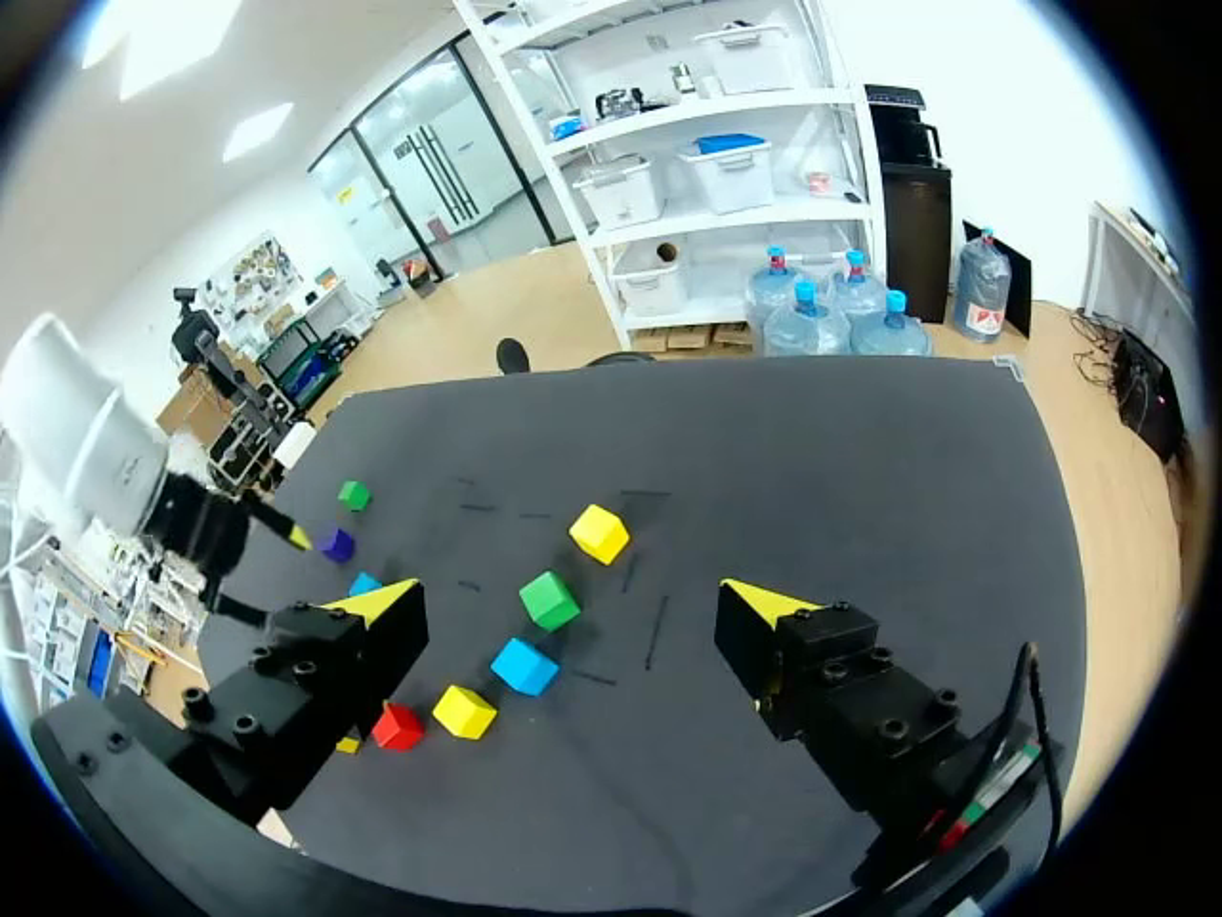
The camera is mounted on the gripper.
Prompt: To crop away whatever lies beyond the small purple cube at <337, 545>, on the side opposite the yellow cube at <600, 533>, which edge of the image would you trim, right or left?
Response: left

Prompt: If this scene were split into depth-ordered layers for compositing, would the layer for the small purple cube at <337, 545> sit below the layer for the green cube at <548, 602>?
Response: yes

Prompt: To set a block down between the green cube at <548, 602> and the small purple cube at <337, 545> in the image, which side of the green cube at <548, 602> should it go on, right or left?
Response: left

